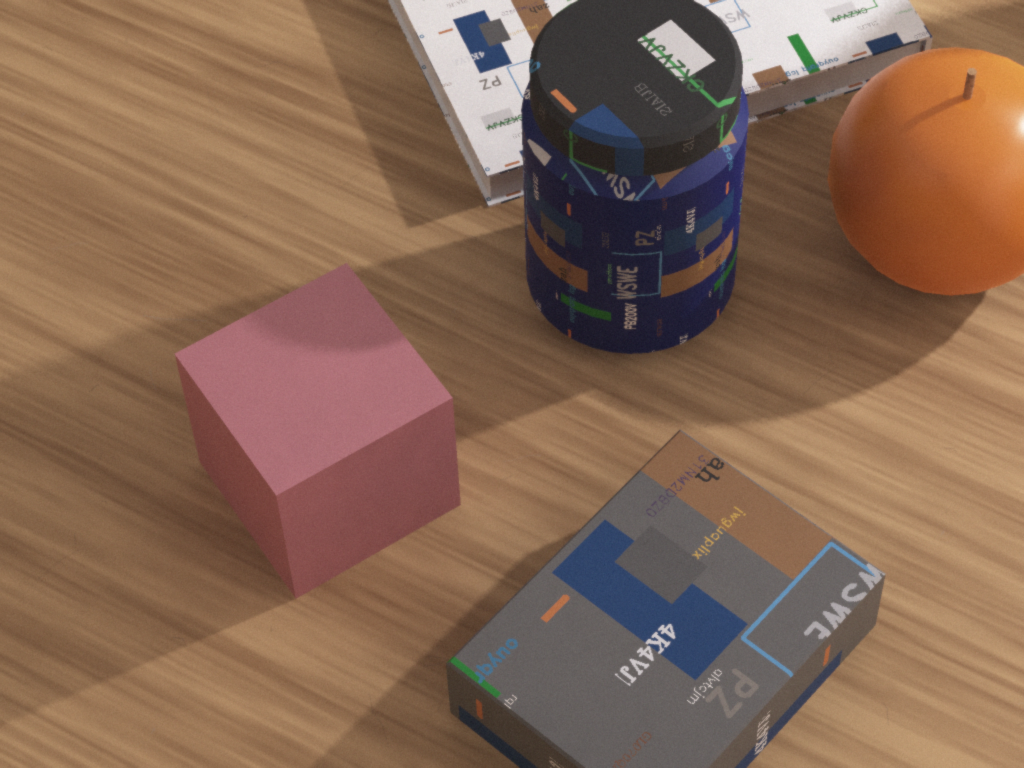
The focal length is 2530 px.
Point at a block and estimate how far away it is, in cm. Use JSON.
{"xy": [321, 428], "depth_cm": 64.3}
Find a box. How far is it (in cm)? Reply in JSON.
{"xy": [667, 627], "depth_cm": 63.6}
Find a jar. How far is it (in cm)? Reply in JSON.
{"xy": [633, 171], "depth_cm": 64.8}
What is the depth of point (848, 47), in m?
0.761
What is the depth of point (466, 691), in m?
0.635
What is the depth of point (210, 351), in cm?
65.8
